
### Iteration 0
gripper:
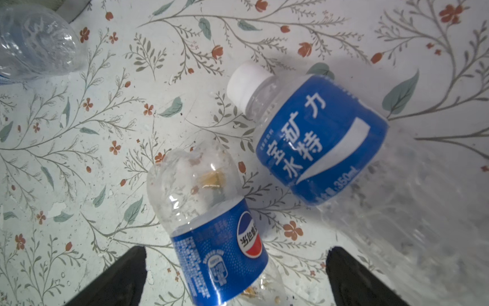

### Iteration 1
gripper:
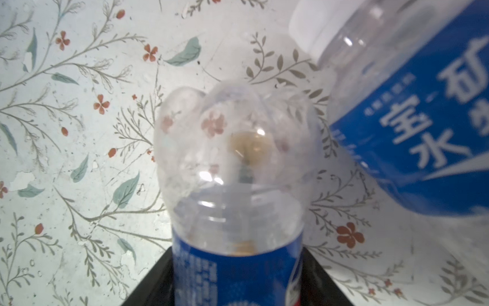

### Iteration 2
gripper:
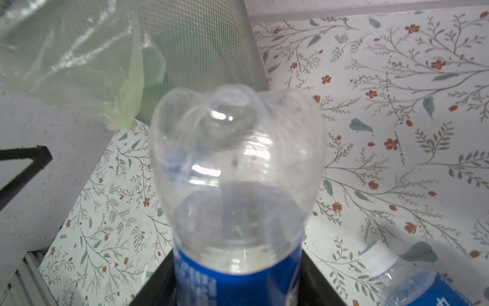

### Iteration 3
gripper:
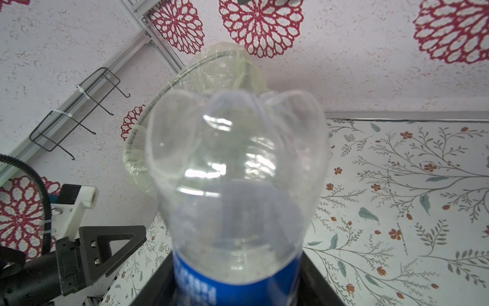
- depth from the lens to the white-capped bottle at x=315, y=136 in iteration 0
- 93 millimeters
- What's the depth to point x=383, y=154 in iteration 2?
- 273 millimeters
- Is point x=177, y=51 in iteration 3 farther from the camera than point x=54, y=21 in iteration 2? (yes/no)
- Yes
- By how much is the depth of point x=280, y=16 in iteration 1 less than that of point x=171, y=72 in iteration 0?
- 70 millimeters
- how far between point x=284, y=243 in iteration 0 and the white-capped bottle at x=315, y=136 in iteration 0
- 99 millimeters
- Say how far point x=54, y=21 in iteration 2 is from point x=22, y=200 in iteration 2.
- 576 millimeters
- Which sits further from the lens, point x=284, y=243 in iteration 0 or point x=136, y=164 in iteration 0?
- Point x=136, y=164 in iteration 0
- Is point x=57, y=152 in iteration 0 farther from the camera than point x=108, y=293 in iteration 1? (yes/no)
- Yes
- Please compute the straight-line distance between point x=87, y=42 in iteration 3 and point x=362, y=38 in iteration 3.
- 694 millimeters
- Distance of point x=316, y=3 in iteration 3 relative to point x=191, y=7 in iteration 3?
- 323 millimeters
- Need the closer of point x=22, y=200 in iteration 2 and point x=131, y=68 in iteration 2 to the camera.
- Point x=131, y=68 in iteration 2
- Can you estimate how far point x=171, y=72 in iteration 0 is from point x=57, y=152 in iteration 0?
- 173 millimeters
